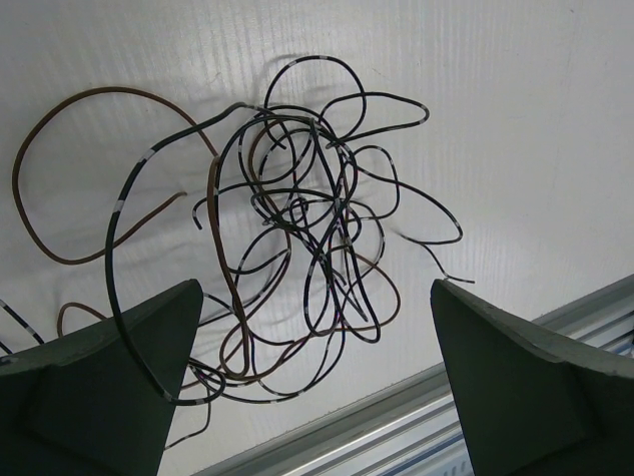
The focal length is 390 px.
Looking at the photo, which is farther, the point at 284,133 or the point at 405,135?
the point at 405,135

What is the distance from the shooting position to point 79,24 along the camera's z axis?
0.448ft

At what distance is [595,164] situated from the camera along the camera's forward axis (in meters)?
0.273

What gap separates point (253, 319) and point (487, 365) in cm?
13.7

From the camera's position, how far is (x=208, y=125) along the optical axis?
0.165m

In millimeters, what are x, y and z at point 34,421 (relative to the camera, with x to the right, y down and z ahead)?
(-46, 30, 63)

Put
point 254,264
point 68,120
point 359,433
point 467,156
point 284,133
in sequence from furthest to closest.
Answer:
1. point 359,433
2. point 467,156
3. point 254,264
4. point 284,133
5. point 68,120

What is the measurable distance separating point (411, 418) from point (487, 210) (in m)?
0.173

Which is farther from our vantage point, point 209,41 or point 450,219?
point 450,219

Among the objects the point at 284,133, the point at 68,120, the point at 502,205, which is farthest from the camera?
the point at 502,205

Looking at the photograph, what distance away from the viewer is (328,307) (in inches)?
9.01

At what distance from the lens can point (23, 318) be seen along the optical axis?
167 millimetres

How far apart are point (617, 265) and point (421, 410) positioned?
0.705 feet

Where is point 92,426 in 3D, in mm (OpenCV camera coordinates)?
(-46, 38, 79)

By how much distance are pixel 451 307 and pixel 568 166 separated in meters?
0.198

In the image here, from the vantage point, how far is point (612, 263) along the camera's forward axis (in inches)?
13.11

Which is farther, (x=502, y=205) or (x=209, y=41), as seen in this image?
(x=502, y=205)

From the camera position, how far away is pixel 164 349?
0.377 feet

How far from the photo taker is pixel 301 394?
0.820 feet

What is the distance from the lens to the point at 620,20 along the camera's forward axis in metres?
0.230

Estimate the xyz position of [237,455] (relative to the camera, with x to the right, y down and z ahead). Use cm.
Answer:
(-5.1, 14.0, 24.9)

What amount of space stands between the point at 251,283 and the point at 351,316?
6.9 centimetres

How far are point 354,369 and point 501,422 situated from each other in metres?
0.173
